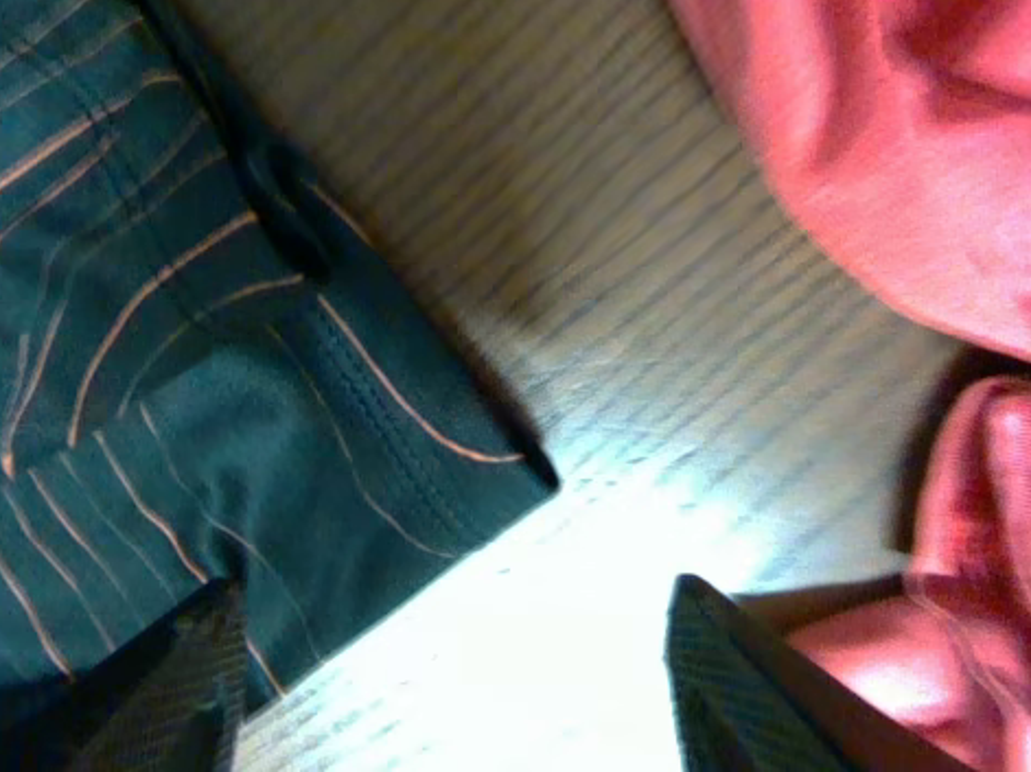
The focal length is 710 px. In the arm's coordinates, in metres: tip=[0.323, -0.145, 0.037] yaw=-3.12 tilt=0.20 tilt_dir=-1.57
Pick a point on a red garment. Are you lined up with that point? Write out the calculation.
Red garment: at (946, 106)
Where the gripper would land: (450, 513)
Error right in the image ≈ 0.067 m
Error up in the image ≈ 0.070 m
Image right, in the arm's axes = (cos(yaw), sin(yaw)) = (cos(-3.12), sin(-3.12)) = (-1.000, -0.022)
Image up, in the arm's axes = (-sin(yaw), cos(yaw)) = (0.022, -1.000)
Move = error right × image right + error up × image up = 0.067 × (-1.000, -0.022) + 0.070 × (0.022, -1.000) = (-0.065, -0.071) m
Goal = tip + move = (0.323, -0.145) + (-0.065, -0.071) = (0.258, -0.216) m
Length of the move = √((-0.065)² + (-0.071)²) = 0.096 m
Lined up (within 0.02 m)? 0.096 ≥ 0.02, so no
